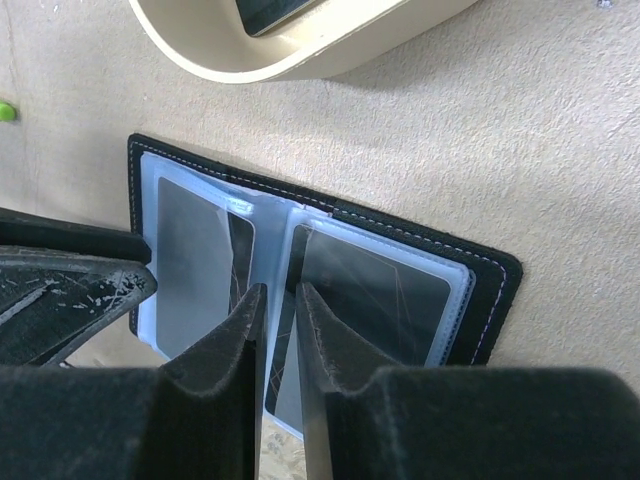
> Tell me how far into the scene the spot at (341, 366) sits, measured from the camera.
about 7.9 cm
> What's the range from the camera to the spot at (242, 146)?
about 15.6 cm
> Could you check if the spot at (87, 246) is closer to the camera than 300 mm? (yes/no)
yes
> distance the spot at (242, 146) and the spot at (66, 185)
about 12.2 cm
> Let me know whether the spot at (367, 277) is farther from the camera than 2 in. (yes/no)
yes
